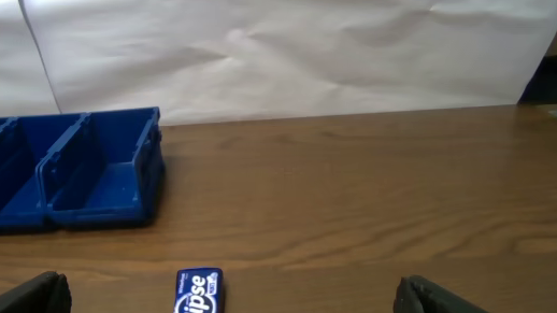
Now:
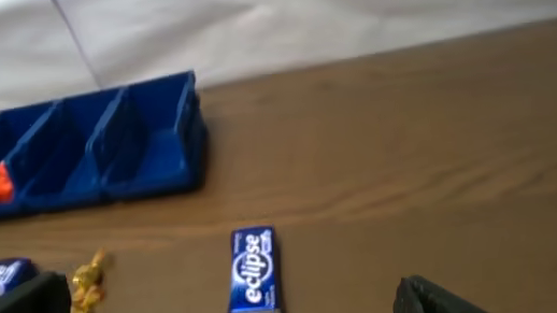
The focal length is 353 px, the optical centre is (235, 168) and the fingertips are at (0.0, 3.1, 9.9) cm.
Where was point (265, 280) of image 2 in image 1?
out of view
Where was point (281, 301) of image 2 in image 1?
out of view
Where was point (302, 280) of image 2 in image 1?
out of view
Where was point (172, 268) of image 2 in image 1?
[110, 305]
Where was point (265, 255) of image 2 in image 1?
[209, 298]
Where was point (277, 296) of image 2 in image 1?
out of view
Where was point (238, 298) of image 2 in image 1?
out of view
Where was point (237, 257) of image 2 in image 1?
[180, 298]
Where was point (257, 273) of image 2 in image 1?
out of view
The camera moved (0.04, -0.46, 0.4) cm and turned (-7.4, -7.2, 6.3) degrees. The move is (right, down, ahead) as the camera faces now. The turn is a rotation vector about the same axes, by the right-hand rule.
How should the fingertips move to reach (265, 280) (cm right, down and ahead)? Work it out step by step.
Match in image 1: out of view, so can't triangulate
Depth by eye ≈ 25.9 cm
Right of the camera = (x - centre x) × depth / focal length = (265 - 235) × 25.9 / 353 = 2.2 cm
Down from the camera = (y - centre y) × depth / focal length = (280 - 168) × 25.9 / 353 = 8.2 cm
Offset = (right, down, depth) - fingertips = (2.2, 8.2, 25.9) - (0.0, 3.1, 9.9) = (2.2, 5.1, 16.0) cm
If I closed now, would that point be between the fingertips? no
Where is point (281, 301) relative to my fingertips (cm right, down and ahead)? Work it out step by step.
Match in image 1: out of view, so can't triangulate
Depth by eye ≈ 25.9 cm
Right of the camera = (x - centre x) × depth / focal length = (281 - 235) × 25.9 / 353 = 3.4 cm
Down from the camera = (y - centre y) × depth / focal length = (301 - 168) × 25.9 / 353 = 9.8 cm
Offset = (right, down, depth) - fingertips = (3.4, 9.8, 25.9) - (0.0, 3.1, 9.9) = (3.4, 6.7, 16.0) cm
If I closed now, would that point be between the fingertips? no
